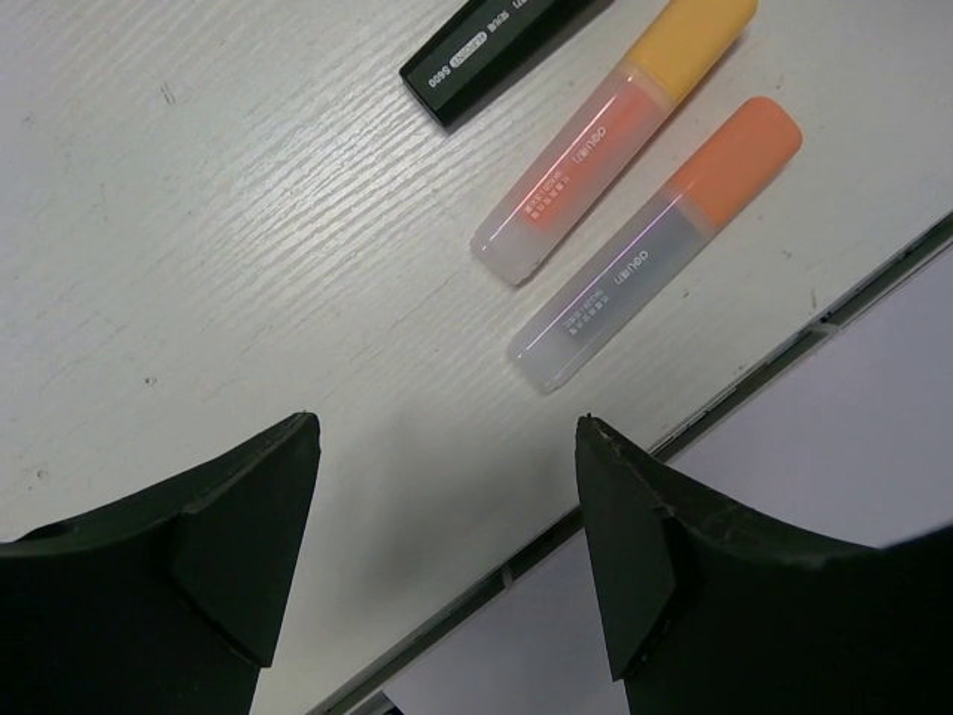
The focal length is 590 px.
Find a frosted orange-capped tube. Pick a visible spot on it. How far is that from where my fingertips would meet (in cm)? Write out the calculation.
Where the fingertips would meet: pixel (444, 429), depth ≈ 14.9 cm
Frosted orange-capped tube: pixel (739, 160), depth ≈ 18.5 cm
Forward = object depth − fingertip depth = 18.5 − 14.9 = 3.6 cm
Right of the fingertips ≈ 9.3 cm
Down from the fingertips ≈ -8.1 cm
Distance = √(forward² + right² + down²) = √(3.6² + 9.3² + (-8.1)²) = 12.8 cm
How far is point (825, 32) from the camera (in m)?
0.20
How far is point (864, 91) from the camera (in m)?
0.20
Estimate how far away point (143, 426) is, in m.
0.21
